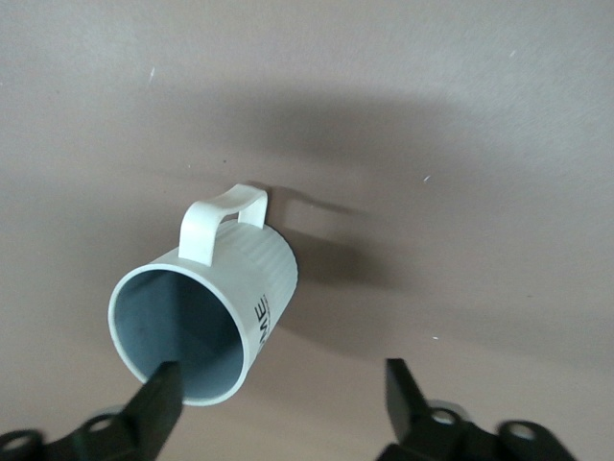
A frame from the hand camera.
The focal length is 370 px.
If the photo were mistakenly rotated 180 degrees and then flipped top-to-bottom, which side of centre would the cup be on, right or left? right
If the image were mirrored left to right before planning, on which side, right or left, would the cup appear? right
